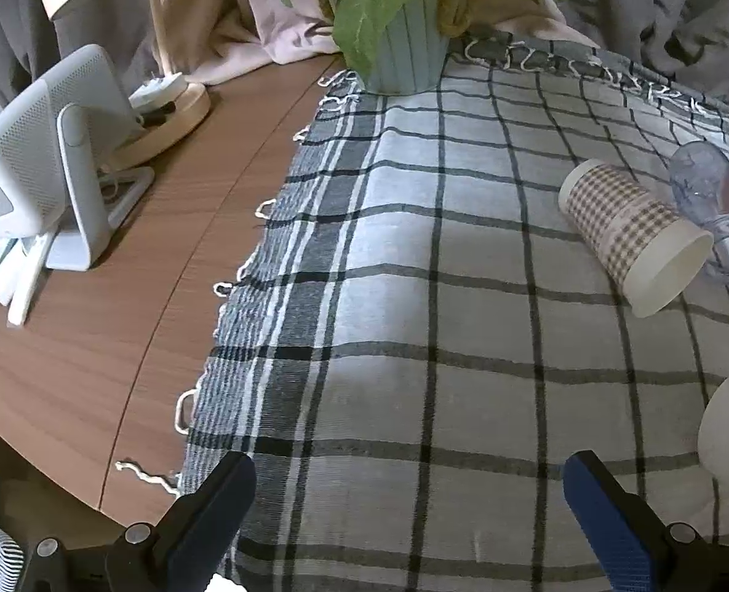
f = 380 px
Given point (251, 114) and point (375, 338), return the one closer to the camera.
Point (375, 338).
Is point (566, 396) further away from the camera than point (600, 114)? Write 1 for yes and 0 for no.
0
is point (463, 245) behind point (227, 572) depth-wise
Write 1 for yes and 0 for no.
1
